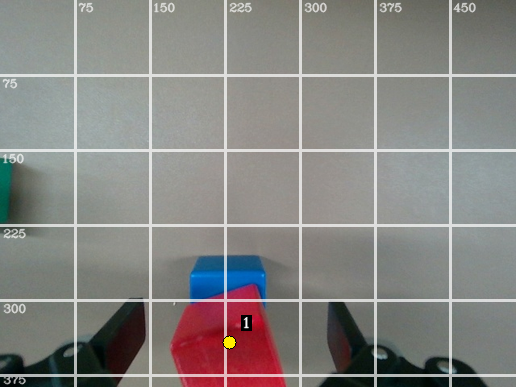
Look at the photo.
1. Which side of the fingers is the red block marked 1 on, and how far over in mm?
4 left
